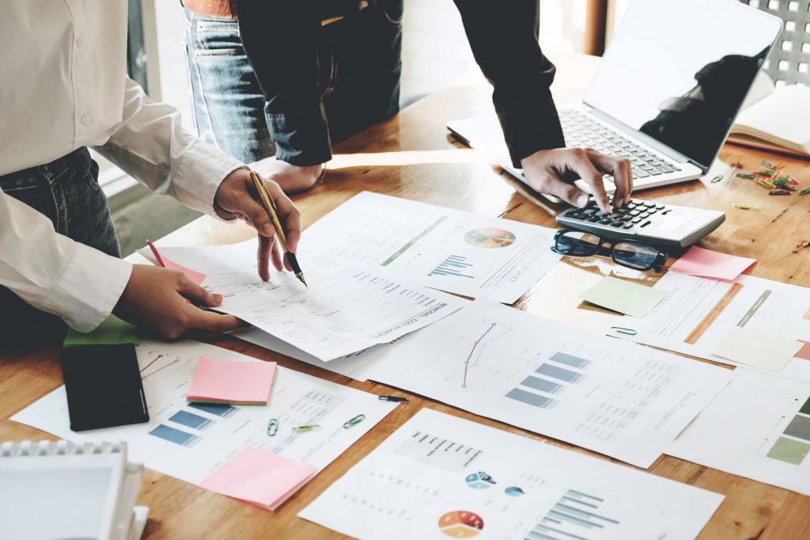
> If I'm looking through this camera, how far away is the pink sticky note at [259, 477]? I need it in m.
1.1 meters
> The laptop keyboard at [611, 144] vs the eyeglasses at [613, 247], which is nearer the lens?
The eyeglasses
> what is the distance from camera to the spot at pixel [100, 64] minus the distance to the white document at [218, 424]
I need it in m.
0.2 meters
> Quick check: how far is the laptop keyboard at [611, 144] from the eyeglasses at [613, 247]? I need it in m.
0.3 meters
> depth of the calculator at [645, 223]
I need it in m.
1.4 meters
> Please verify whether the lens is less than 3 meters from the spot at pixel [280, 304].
Yep
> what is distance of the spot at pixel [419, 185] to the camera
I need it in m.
1.6 meters
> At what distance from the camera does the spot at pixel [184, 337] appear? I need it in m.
1.2 meters
